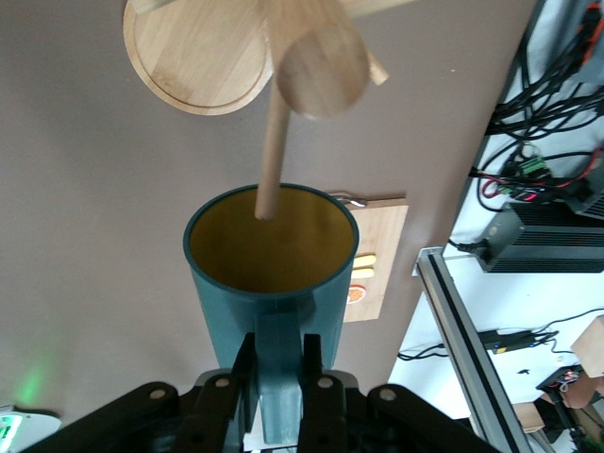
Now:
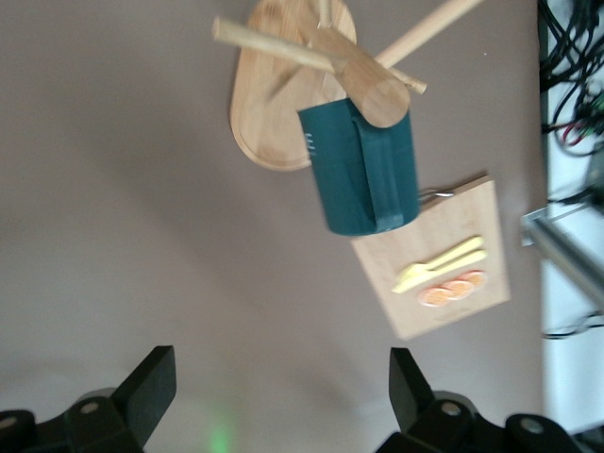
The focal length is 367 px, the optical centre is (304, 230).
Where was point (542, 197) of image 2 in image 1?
[444, 236]
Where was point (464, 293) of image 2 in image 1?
hidden
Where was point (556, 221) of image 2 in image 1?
[446, 260]
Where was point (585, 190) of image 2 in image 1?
[480, 242]
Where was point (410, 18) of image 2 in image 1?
out of view
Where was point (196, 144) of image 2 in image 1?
[63, 24]
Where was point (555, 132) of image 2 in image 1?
[479, 179]
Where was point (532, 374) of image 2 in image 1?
[372, 382]
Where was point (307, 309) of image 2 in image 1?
[170, 275]
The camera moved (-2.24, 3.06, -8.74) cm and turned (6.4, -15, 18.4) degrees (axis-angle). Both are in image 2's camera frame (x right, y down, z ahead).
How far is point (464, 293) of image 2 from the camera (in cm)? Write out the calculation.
In image 1: hidden, so can't triangulate
Estimated depth: about 71.7 cm
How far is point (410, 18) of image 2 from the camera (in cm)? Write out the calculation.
In image 1: out of view, so can't triangulate
Estimated depth: about 42.1 cm
